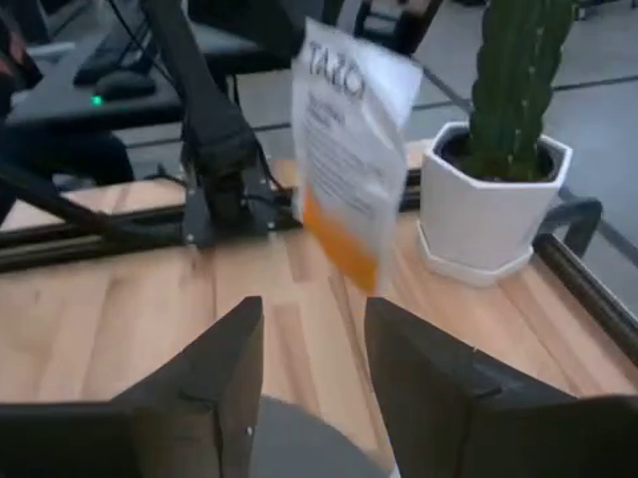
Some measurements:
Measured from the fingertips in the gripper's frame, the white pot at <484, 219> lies 192 mm right, 71 mm down and 306 mm forward.
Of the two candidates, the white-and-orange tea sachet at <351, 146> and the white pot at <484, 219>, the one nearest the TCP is the white-and-orange tea sachet.
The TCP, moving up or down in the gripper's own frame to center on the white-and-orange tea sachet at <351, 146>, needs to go 33 mm up.
